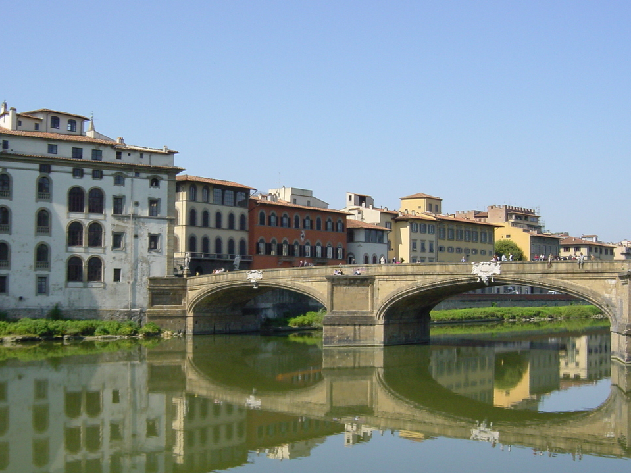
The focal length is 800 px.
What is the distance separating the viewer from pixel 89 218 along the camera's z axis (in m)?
55.5

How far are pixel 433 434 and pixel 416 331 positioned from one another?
27.9 metres

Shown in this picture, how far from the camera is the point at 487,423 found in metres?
27.0

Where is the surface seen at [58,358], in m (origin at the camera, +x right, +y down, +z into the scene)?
(-13.74, 6.55, 42.90)

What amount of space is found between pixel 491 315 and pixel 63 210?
139ft

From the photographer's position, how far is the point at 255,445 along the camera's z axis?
23695 millimetres

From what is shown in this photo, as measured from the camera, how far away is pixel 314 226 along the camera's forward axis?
2893 inches

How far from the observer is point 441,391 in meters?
34.3

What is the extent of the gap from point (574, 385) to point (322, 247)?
1553 inches

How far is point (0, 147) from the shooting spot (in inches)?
2077

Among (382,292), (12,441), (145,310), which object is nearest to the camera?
(12,441)

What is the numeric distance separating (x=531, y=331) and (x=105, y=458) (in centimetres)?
5196

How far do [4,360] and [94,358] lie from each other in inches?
179

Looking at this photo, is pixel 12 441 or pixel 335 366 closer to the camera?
pixel 12 441

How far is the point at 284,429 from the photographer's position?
26.0 metres

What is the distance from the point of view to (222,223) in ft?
215

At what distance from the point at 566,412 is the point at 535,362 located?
16.6m

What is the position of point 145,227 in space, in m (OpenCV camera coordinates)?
(-12.16, -0.65, 57.38)

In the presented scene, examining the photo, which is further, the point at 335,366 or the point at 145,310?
the point at 145,310

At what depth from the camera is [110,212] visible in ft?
184

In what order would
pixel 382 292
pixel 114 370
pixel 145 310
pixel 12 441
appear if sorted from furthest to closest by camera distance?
pixel 145 310 → pixel 382 292 → pixel 114 370 → pixel 12 441

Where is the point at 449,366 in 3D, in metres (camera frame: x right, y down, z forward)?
(7.14, 6.93, 42.66)

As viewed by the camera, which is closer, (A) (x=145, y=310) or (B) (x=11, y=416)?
(B) (x=11, y=416)
